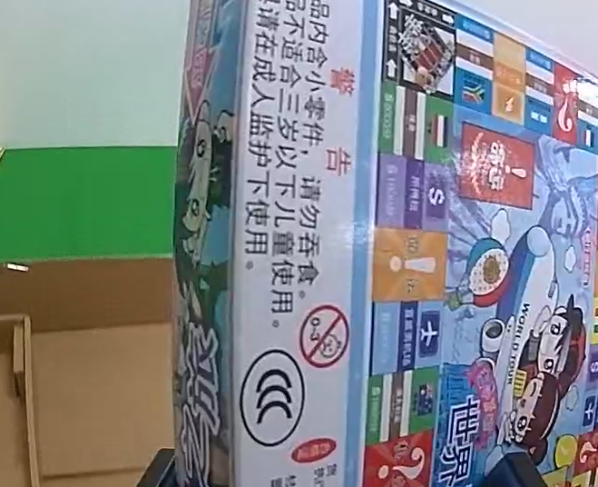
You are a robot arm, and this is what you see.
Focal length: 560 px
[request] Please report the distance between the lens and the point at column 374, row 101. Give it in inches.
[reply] 3.5
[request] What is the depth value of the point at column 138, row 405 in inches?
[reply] 16.5
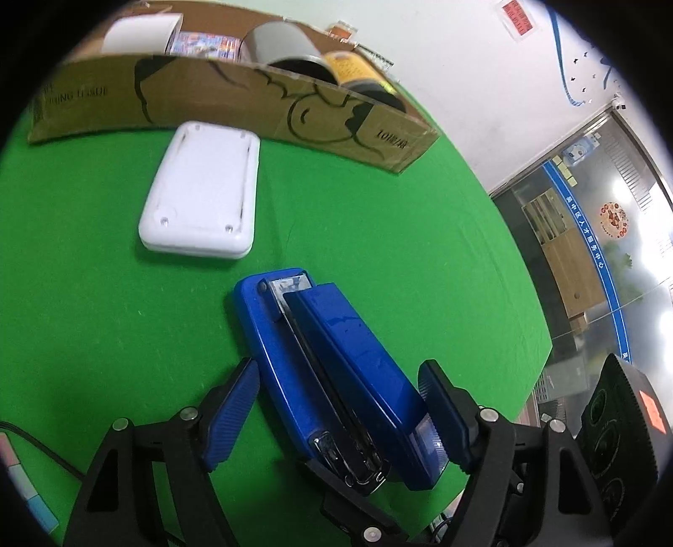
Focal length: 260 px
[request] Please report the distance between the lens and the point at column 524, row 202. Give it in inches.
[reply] 70.6
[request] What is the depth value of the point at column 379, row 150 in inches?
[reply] 10.0
